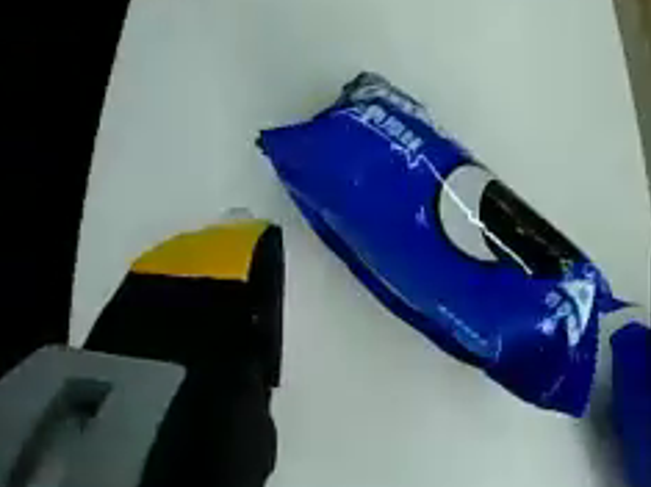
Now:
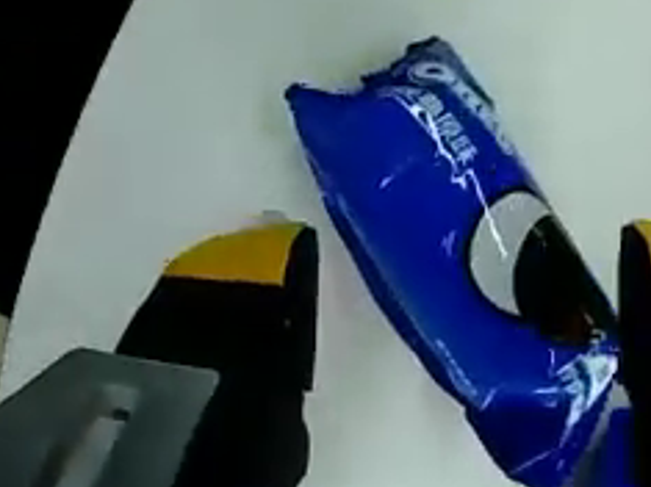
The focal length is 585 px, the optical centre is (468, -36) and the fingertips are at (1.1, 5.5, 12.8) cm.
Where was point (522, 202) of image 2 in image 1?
[469, 172]
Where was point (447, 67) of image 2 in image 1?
[380, 87]
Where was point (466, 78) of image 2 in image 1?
[397, 92]
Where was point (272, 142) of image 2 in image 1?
[255, 178]
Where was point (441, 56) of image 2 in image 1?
[373, 82]
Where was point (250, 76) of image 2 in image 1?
[221, 128]
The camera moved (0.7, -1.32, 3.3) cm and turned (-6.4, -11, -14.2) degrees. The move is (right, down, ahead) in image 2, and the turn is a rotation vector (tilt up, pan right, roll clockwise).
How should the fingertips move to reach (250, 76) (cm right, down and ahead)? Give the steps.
Match in image 1: (221, 128)
Lens distortion: too large to triangulate
Depth ≈ 15.5 cm
Right of the camera ≈ -6.1 cm
Down from the camera ≈ 3.2 cm
From the fingertips = (right, down, depth) - fingertips = (-6.1, 3.2, 15.5) - (1.1, 5.5, 12.8) = (-7.2, -2.3, 2.7) cm
Between the fingers? no
